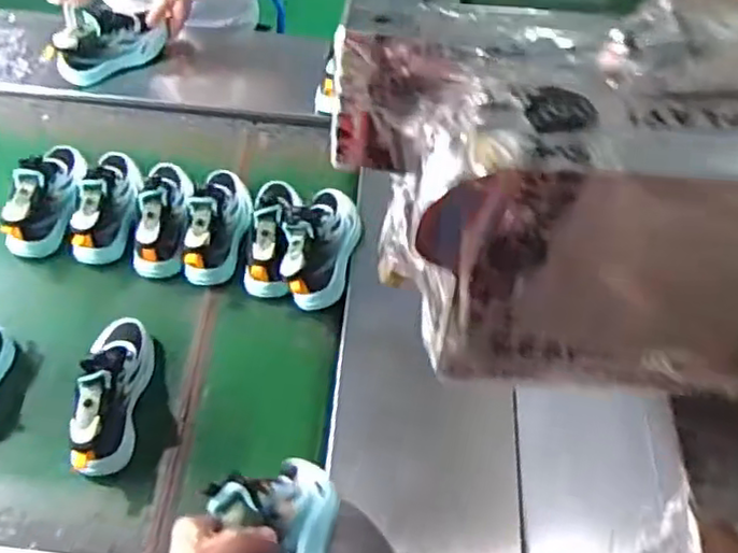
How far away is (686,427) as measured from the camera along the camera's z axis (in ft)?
1.632

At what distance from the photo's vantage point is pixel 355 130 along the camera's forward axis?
0.422 metres

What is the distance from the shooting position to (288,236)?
1002 mm

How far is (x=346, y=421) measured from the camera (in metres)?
0.926

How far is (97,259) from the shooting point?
1.053m

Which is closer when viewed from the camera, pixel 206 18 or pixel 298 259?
pixel 298 259

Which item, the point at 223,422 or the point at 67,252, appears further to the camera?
the point at 67,252

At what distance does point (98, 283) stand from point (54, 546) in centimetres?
38.3

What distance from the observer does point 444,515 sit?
89.5 cm

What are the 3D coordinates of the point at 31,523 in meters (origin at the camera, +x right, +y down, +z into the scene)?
(-0.414, 0.302, 0.858)

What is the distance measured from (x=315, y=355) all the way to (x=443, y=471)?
23.9cm

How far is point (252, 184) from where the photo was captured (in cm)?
115.2

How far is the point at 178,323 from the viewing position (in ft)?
3.376

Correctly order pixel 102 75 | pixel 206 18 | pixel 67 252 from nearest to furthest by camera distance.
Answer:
1. pixel 67 252
2. pixel 102 75
3. pixel 206 18

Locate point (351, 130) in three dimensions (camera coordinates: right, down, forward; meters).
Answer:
(-0.011, -0.088, 0.421)

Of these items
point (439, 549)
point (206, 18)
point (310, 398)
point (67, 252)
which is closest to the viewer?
point (439, 549)

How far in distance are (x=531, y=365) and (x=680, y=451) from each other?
123mm

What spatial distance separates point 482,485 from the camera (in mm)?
915

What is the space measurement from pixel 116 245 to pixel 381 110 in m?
0.778

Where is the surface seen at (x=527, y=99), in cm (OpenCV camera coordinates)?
(7.9, -8.8, 35.0)

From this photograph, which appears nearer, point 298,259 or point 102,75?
point 298,259

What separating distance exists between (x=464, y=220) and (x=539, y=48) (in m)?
0.099

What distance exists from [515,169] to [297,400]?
2.272 feet
